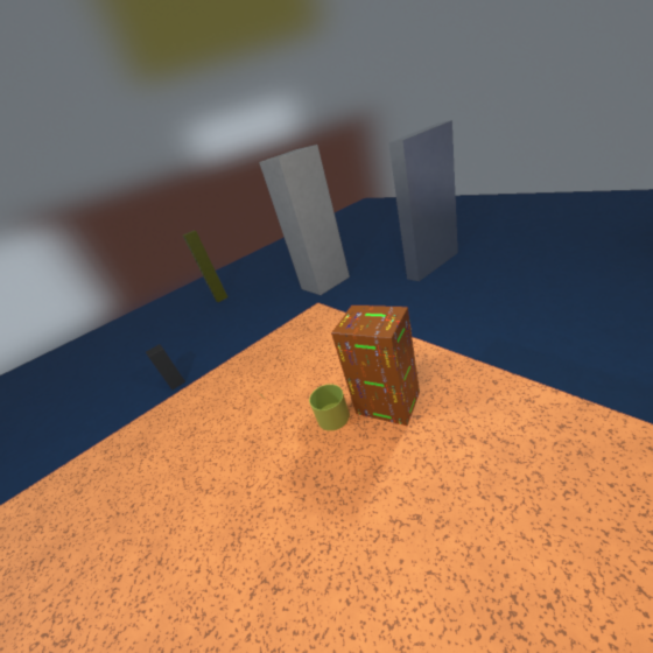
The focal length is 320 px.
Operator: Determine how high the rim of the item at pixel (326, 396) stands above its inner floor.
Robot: 5.6 centimetres
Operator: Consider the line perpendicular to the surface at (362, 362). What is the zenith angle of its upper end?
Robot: 90 degrees
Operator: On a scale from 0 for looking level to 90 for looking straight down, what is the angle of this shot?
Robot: 31 degrees
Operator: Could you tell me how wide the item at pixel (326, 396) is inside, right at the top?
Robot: 6.8 centimetres
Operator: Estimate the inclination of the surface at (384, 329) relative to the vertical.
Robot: 90 degrees
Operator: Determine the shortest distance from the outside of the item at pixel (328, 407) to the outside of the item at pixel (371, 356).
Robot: 1.3 centimetres
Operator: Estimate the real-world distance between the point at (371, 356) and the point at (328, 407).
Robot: 20.9 centimetres
